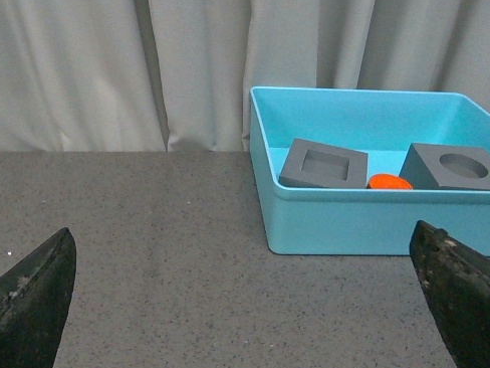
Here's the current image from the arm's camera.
### What is the forward (approach-axis) distance from the jaw tips to the box at x=315, y=228? Round it.
about 25 cm

### The gripper needs to line up with the box at x=315, y=228; what side-to-side move does that take? Round it.
right: 11 cm

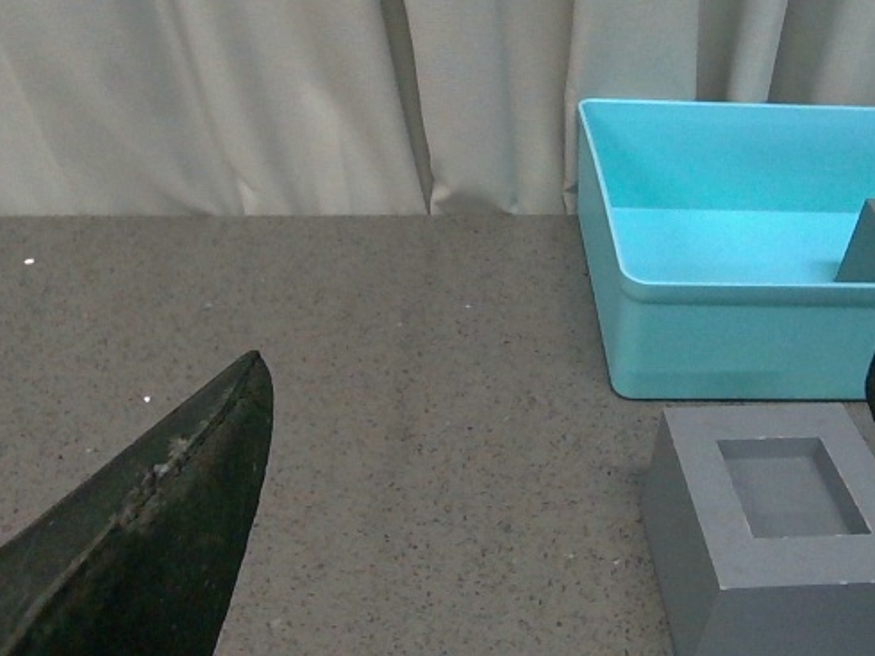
### What is the forward (approach-axis) distance from the jaw tips to the box at x=786, y=549? Round it.
about 10 cm

### The gripper needs to line up with the box at x=786, y=549; what side-to-side move does that take? Round it.
right: 11 cm

